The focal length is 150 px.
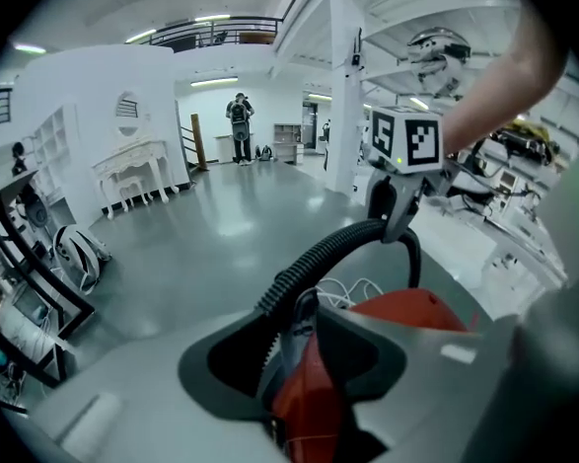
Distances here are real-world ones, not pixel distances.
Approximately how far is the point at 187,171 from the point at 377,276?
8.577 feet

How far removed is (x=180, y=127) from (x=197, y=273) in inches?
87.09

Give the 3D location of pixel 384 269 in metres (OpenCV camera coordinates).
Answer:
(0.497, 0.195, 0.690)

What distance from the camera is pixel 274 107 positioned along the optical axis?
3816 millimetres

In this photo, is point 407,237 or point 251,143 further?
point 251,143

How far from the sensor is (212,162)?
4064mm

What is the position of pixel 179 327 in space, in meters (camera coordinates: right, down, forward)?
(-0.444, 0.381, 0.450)

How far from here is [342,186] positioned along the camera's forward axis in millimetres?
1554

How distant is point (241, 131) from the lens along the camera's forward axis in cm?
310.8

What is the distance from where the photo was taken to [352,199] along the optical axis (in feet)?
4.731

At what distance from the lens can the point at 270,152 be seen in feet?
12.647

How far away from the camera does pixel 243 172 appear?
265.6 cm

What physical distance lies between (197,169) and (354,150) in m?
3.221

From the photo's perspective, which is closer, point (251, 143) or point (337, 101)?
point (337, 101)

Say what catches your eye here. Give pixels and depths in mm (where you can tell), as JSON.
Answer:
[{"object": "hose", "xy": [334, 245]}, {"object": "person", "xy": [240, 127], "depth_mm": 3042}]

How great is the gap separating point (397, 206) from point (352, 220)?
38.27 inches

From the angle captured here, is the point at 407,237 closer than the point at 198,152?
Yes

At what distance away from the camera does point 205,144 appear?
144.22 inches
